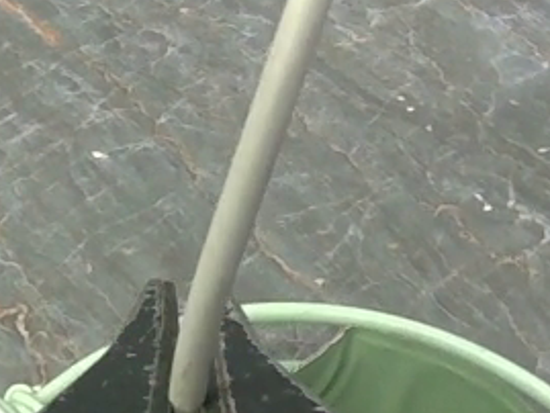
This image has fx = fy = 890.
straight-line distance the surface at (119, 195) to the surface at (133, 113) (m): 0.048
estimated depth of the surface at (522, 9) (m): 0.437
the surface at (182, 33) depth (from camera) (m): 0.411
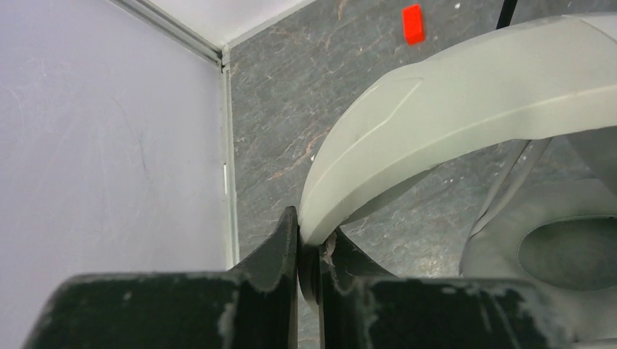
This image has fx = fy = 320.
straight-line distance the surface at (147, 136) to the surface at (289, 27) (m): 0.352
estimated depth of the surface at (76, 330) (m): 0.031
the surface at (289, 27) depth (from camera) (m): 0.639
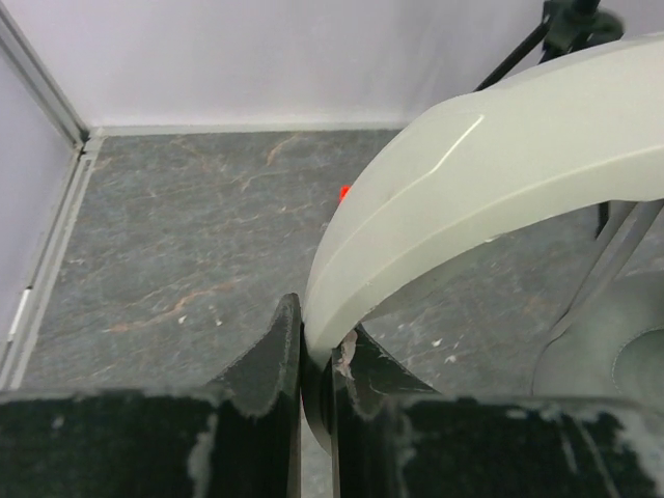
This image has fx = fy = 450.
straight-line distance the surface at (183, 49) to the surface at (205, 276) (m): 0.323
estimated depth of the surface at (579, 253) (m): 0.593
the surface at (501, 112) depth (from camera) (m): 0.081
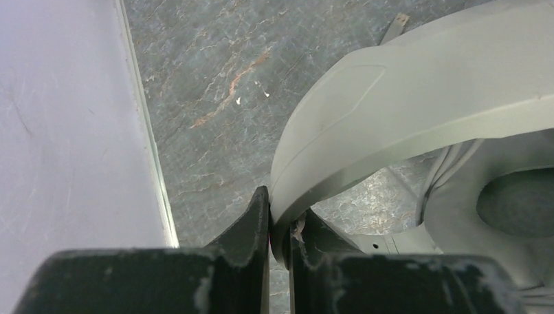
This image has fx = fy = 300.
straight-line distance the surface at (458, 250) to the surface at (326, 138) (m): 0.152
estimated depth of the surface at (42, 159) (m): 0.438
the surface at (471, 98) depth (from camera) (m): 0.067
